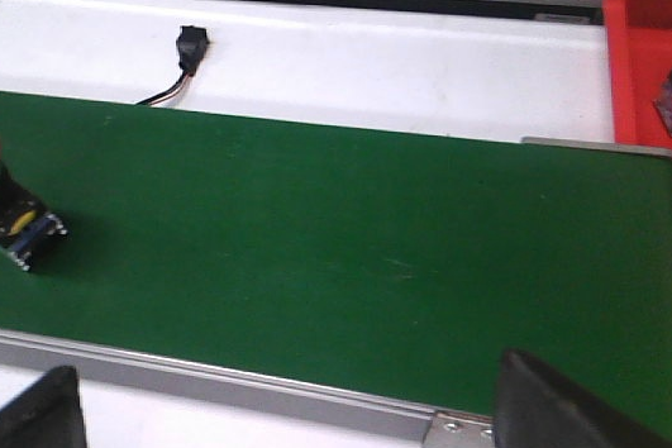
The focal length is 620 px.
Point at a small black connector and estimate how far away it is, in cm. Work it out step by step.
Position in the image: (191, 42)
Edges: (192, 27), (192, 75)
Size in pixels = 75 - 27 = 48 px
Physical size ≈ 3.9 cm
Distance from the camera = focal length · physical size / size in pixels = 620 · 3.9 / 48 = 50.4 cm
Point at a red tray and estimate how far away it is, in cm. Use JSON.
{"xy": [647, 4], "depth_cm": 43.5}
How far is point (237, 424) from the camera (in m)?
0.340
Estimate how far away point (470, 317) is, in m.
0.288
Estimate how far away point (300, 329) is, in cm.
29.2
